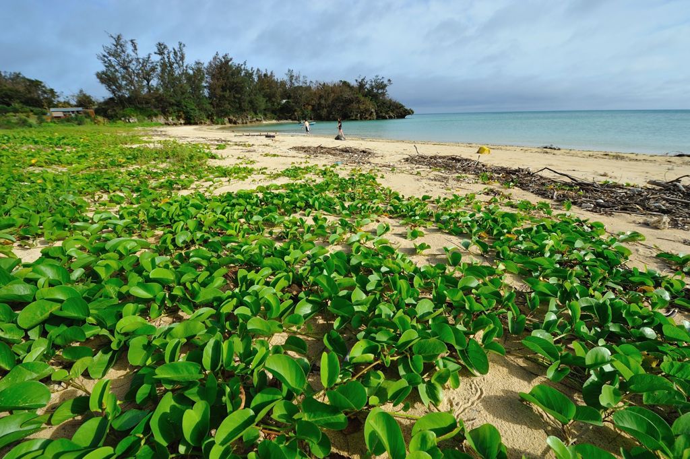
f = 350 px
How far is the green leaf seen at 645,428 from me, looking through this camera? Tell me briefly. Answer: 40.4 centimetres or so.
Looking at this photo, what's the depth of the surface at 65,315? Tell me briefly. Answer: That's 47.2 centimetres.
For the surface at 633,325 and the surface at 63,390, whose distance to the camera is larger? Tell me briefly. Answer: The surface at 633,325 is further away.
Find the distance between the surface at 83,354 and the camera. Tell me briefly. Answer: 46.0 centimetres.
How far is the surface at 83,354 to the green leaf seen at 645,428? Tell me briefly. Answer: Looks like 69.8 centimetres.
